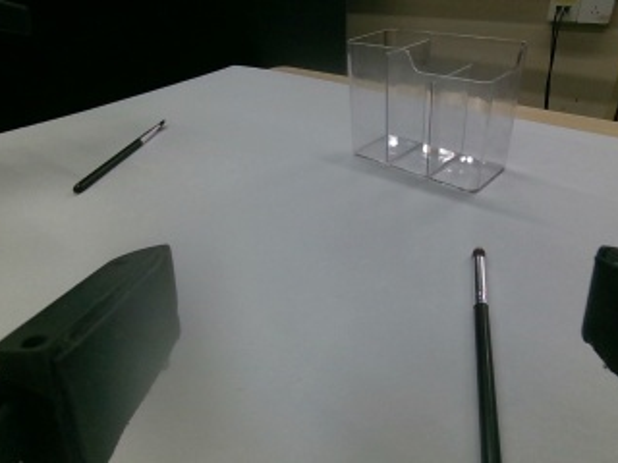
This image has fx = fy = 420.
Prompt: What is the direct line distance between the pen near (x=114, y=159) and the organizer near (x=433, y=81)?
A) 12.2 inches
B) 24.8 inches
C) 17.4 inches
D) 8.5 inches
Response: A)

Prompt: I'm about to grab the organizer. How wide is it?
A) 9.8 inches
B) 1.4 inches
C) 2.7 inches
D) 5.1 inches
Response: D)

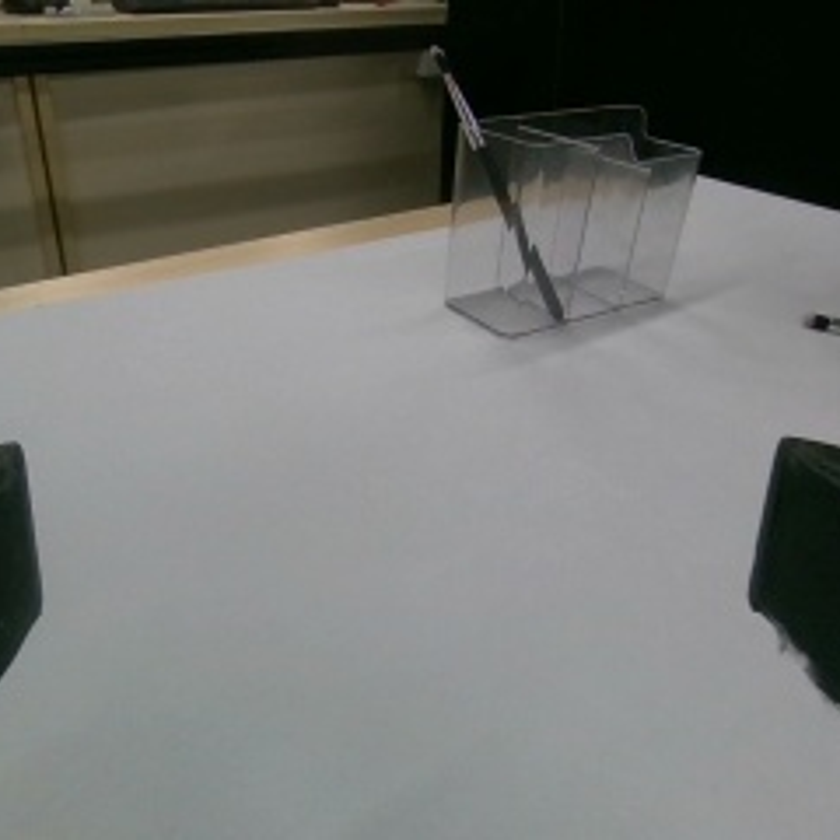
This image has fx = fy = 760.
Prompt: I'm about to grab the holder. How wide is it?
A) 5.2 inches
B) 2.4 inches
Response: A)

